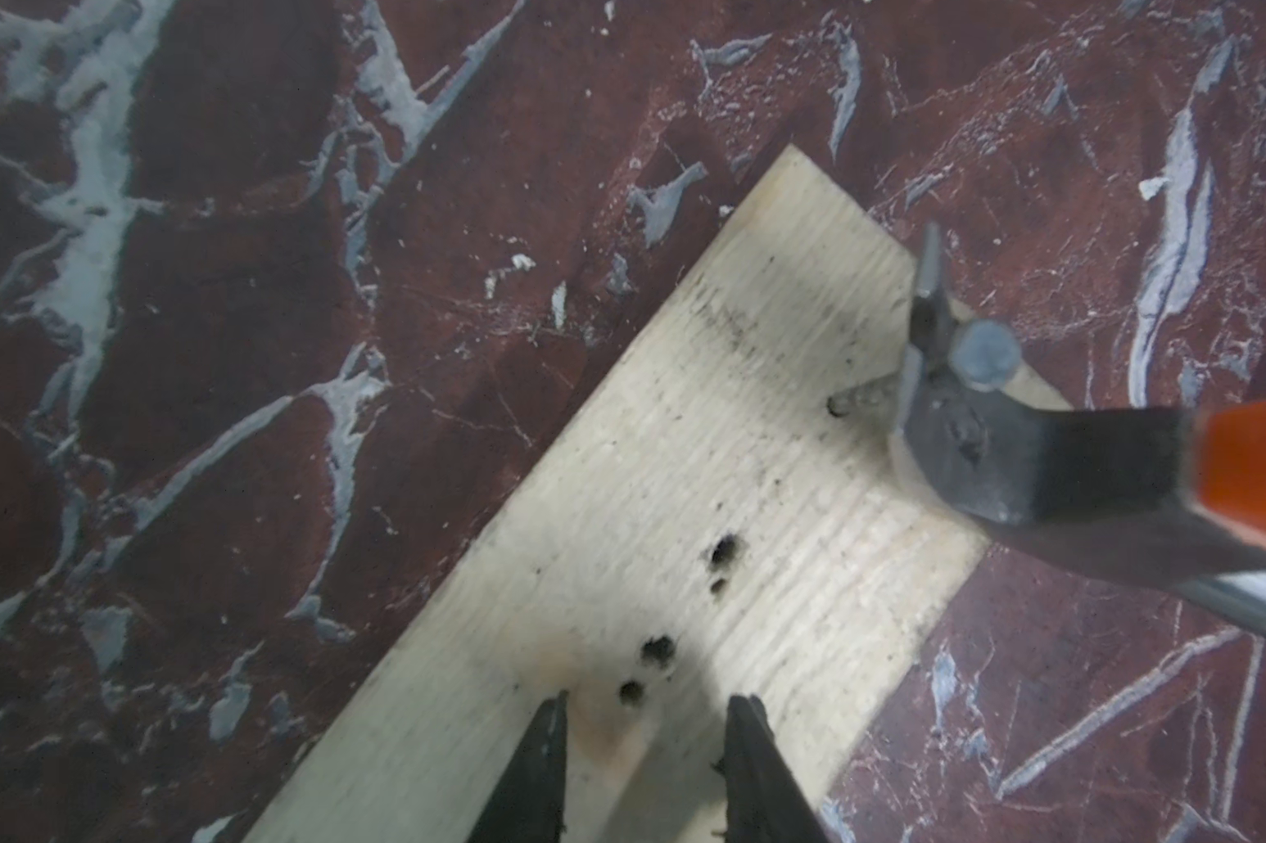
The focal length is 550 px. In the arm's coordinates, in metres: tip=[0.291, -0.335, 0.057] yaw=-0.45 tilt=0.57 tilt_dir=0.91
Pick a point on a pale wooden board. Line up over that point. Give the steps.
Pale wooden board: pixel (703, 445)
Where the gripper would land: (641, 705)
Offset right in the image ≈ 0.012 m
Offset up in the image ≈ 0.044 m
Image right, in the arm's axes = (cos(yaw), sin(yaw)) = (cos(-0.45), sin(-0.45)) = (0.900, -0.435)
Image up, in the arm's axes = (-sin(yaw), cos(yaw)) = (0.435, 0.900)
Move = offset right · image right + offset up · image up = 0.012 · (0.900, -0.435) + 0.044 · (0.435, 0.900) = (0.030, 0.034) m
New position = tip + move = (0.291, -0.335) + (0.030, 0.034) = (0.321, -0.301) m
Length of the move = √(0.030² + 0.034²) = 0.045 m
Lined up before the move (within 0.02 m)? 0.045 ≥ 0.02, so no
